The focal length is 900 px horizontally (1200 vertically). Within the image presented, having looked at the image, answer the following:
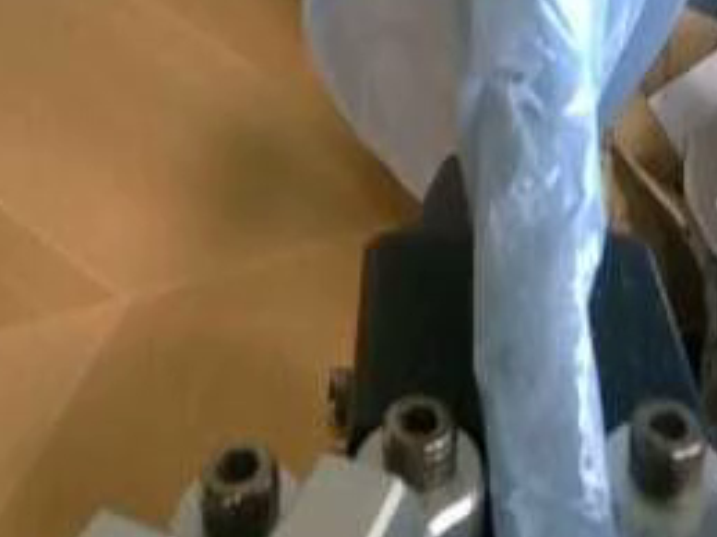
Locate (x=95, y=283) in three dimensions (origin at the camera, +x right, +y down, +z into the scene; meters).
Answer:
(-0.146, 0.006, 0.512)

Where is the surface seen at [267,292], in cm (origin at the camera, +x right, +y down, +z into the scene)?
(-5.1, 0.9, 51.6)

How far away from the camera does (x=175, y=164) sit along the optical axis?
54.5 cm

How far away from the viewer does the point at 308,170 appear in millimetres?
548

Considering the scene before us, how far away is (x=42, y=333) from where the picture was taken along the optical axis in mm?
499

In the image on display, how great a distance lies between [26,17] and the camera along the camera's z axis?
0.58 meters

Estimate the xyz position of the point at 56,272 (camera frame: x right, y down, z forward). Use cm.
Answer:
(-16.8, 0.1, 51.3)

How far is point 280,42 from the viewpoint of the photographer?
584 millimetres

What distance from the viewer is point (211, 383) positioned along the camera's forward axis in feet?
1.61

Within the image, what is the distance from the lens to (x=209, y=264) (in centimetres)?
52.0

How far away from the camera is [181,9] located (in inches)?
23.27

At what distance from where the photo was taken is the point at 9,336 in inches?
19.58
